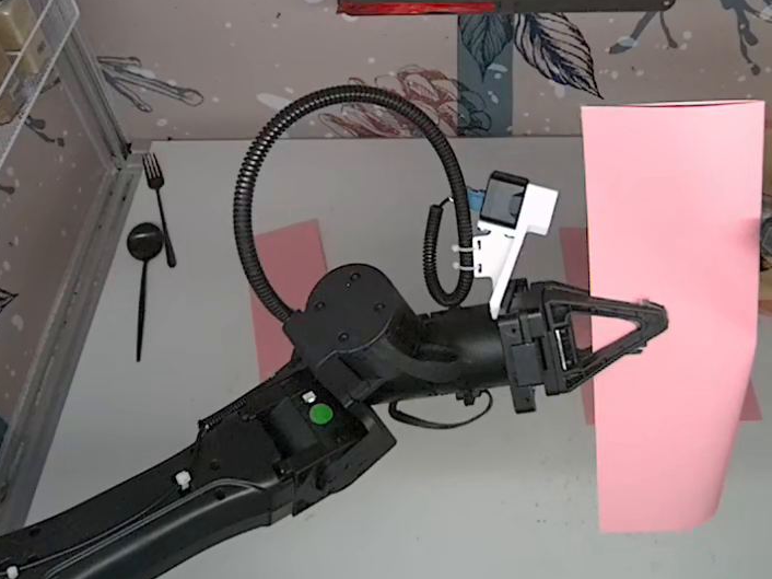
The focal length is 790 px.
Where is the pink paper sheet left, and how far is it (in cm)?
(283, 258), 110.3 cm
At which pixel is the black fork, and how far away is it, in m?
(156, 178), 1.194 m
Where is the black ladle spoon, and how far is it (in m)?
(145, 242), 1.109 m
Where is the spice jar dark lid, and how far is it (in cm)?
(8, 21), 82.3 cm
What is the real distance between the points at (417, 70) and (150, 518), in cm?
84.9
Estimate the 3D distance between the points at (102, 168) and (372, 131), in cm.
43.4
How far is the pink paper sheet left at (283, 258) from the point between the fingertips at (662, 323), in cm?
69.2
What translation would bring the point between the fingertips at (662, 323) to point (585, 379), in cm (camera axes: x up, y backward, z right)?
-3.6, 0.4, -5.1
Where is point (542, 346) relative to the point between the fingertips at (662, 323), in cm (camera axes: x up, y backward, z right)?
-1.4, 0.8, -7.9
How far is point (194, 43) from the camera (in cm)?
115.5
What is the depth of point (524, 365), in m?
0.49
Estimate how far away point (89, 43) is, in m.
1.14
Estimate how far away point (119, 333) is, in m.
1.02
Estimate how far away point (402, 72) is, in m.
1.21
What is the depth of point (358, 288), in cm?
48.0
